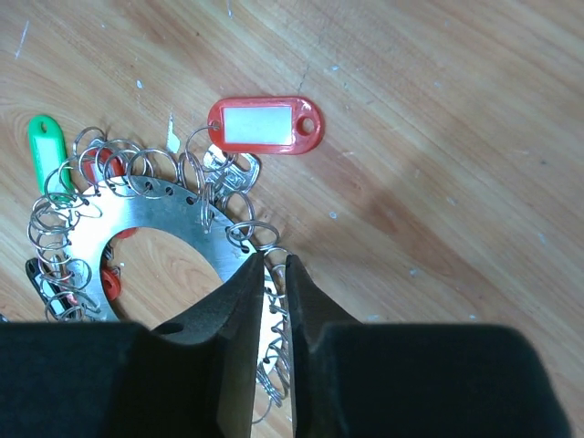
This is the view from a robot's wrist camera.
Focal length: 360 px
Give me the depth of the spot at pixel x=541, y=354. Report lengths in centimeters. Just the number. 13.7
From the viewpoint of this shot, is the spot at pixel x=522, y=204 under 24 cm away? Yes.
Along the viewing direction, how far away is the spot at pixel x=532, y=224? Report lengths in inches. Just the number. 4.8
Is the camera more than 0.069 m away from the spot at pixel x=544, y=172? Yes.
